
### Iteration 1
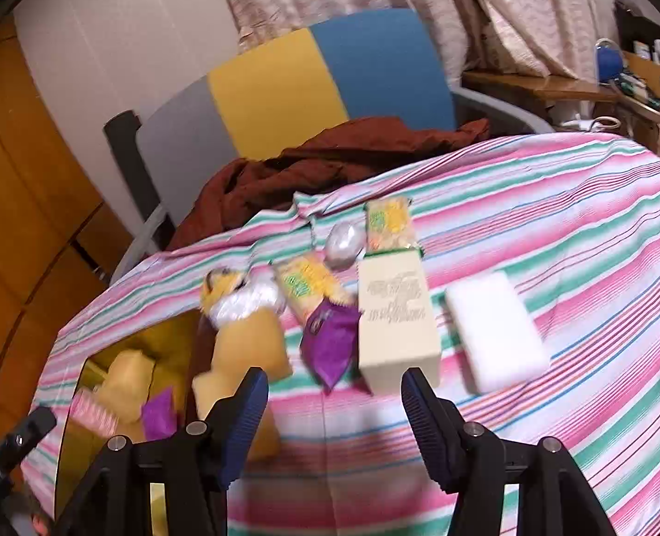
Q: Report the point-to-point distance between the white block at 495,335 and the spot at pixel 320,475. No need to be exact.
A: About 156 millimeters, straight-line.
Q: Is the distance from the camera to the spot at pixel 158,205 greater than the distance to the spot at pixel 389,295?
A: Yes

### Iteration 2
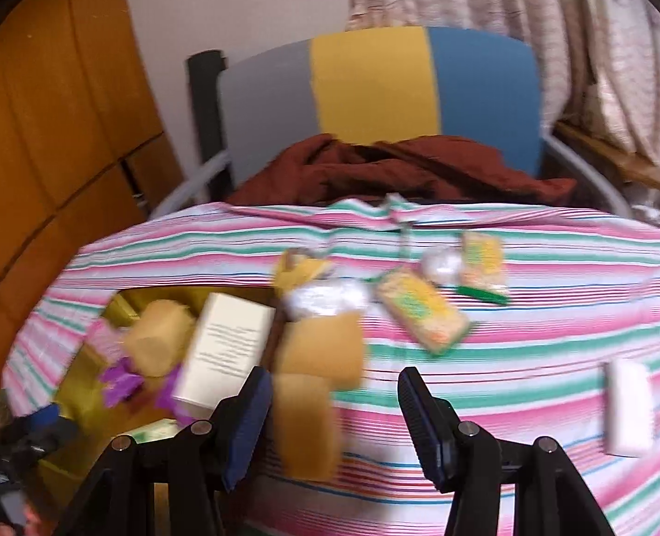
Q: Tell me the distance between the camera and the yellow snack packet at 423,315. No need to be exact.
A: It's roughly 234 millimeters from the lens.
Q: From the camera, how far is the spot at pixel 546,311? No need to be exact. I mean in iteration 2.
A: The spot at pixel 546,311 sits about 234 millimeters away.

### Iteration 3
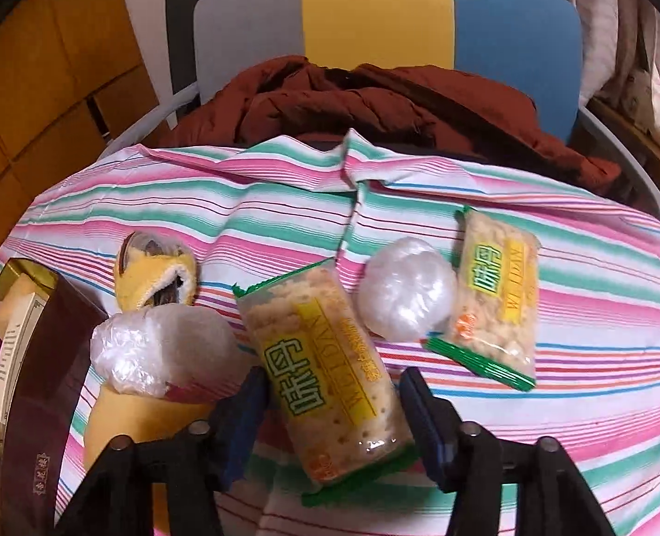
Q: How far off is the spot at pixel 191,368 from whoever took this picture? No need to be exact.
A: Depth: 104 millimeters.
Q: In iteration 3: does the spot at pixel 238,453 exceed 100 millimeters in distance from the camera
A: No
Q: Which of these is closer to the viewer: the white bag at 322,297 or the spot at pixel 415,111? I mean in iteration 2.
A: The white bag at 322,297 is the nearer one.

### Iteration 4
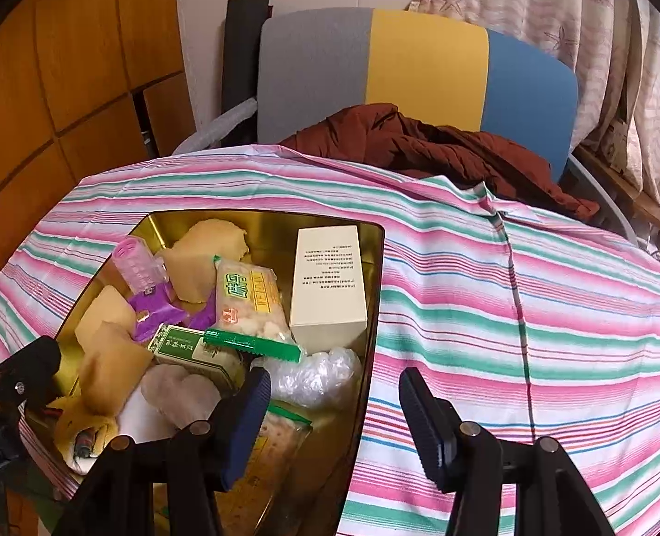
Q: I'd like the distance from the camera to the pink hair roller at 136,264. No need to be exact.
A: The pink hair roller at 136,264 sits about 228 millimeters away.
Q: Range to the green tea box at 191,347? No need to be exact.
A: I'd say 186 millimeters.
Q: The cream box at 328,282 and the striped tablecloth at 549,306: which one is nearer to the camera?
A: The cream box is in front.
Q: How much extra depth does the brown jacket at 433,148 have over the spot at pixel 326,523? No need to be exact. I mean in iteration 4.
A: Estimated 346 millimeters.
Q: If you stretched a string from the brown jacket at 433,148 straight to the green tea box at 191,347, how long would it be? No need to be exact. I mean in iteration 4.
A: Around 498 millimeters, point to point.
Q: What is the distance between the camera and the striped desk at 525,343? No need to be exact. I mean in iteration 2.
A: Approximately 215 millimeters.
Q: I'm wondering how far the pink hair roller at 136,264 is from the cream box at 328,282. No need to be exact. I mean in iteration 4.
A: They're about 189 millimeters apart.
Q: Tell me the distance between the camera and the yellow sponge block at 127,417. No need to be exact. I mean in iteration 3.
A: It's about 82 millimeters away.
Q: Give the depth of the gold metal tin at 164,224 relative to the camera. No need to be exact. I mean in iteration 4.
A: That's 295 millimeters.
